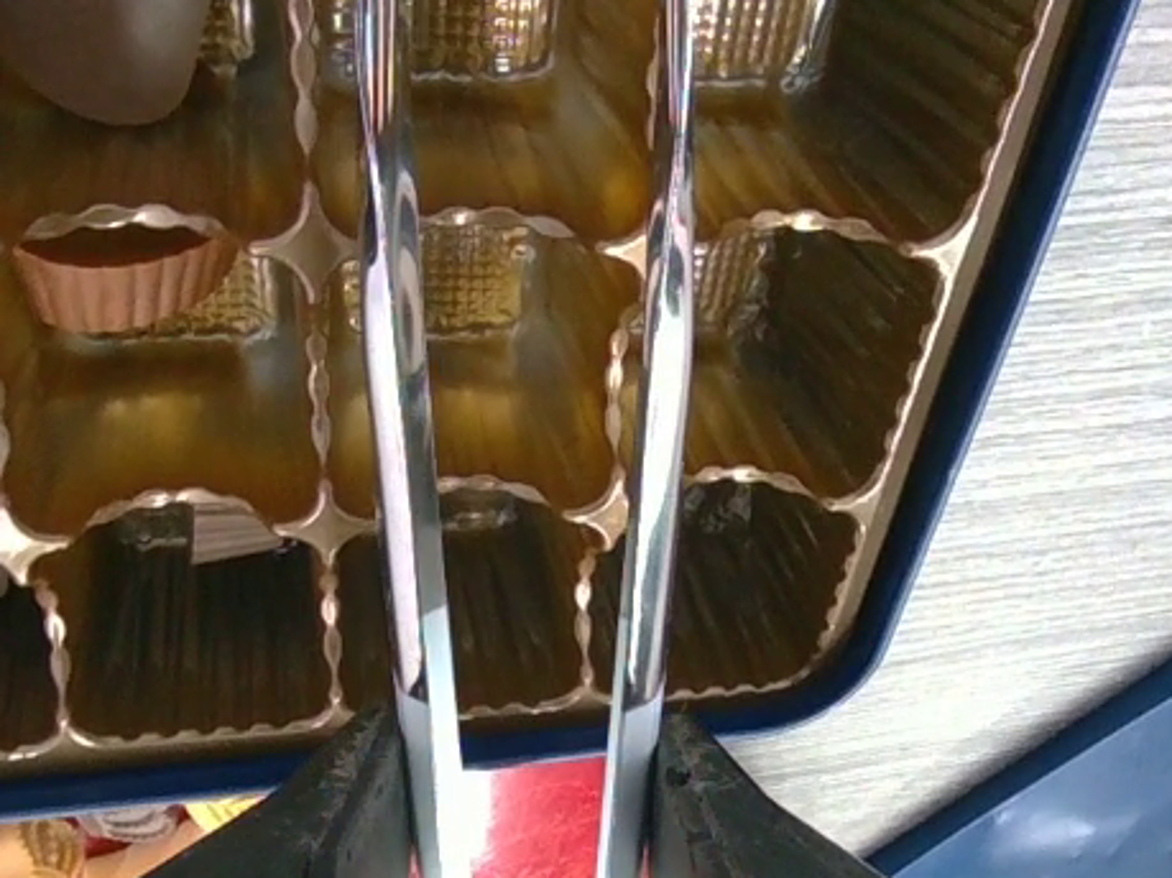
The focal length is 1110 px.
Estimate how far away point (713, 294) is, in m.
0.20
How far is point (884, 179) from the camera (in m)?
0.16
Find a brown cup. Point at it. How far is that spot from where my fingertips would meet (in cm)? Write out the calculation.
Where the fingertips would meet: at (522, 719), depth ≈ 14.9 cm
Brown cup: at (128, 269), depth ≈ 14.6 cm
Forward = object depth − fingertip depth = 14.6 − 14.9 = -0.3 cm
Right of the fingertips ≈ -5.2 cm
Down from the fingertips ≈ -6.0 cm
Distance = √(forward² + right² + down²) = √((-0.3)² + (-5.2)² + (-6.0)²) = 7.9 cm
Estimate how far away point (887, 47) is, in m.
0.16
